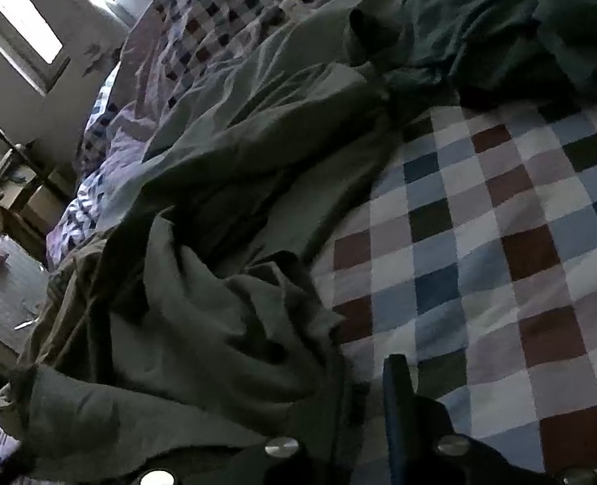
[request] What's the additional depth of point (489, 378) compared with point (438, 444)? Round it.
[reply] The additional distance from the camera to point (489, 378), beyond point (438, 444), is 7 cm.
[request] Point (374, 142) vs point (306, 356): is the first one nearer the camera? (yes/no)
[reply] No.
[request] Find the depth of point (62, 136). Round it.
[reply] The z-distance from the camera to point (62, 136) is 147 cm.
[request] Which is closer to the camera if you compare point (38, 156) and point (421, 290)?
[reply] Of point (421, 290) and point (38, 156), the one nearer the lens is point (421, 290).
[request] If you measured straight from point (38, 156) to point (438, 444) with a ruler, what would you get? Round it.
[reply] The distance separating point (38, 156) and point (438, 444) is roughly 192 cm.
